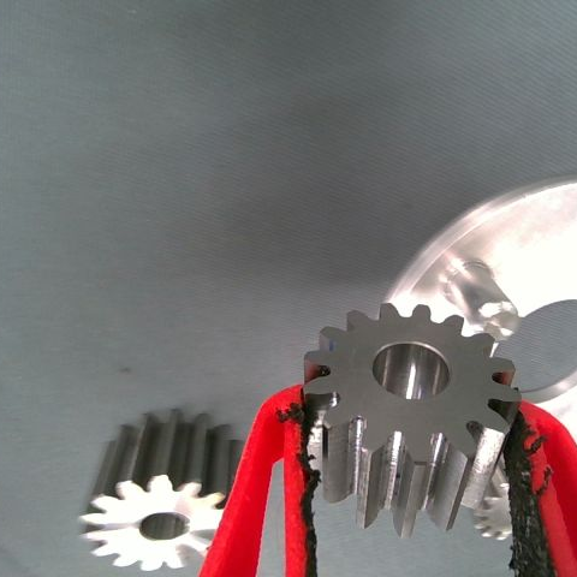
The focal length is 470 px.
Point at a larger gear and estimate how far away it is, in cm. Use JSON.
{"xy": [427, 405], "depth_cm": 8.3}
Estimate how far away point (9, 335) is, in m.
0.142
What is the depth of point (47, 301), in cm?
13.9
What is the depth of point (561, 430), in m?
0.079
